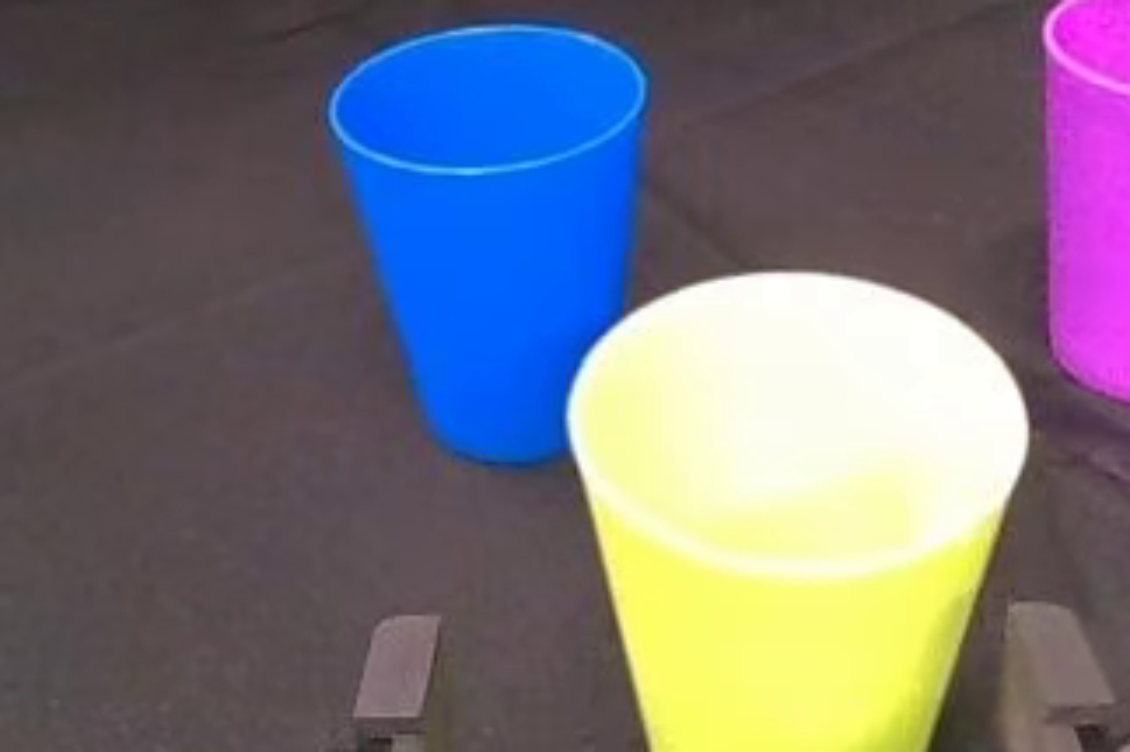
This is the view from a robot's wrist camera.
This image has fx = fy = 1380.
What is the maximum extent of the blue cup at (533,124)?
Answer:
9.5 cm
Measure the width of the blue cup at (533,124) from the image.
Answer:
5.2 cm
If I drew a straight line from the blue cup at (533,124) to the yellow-green cup at (799,442), how long would it be?
Answer:
11.5 cm
I want to know how far the blue cup at (533,124) is from the camera.
Answer:
31.2 cm
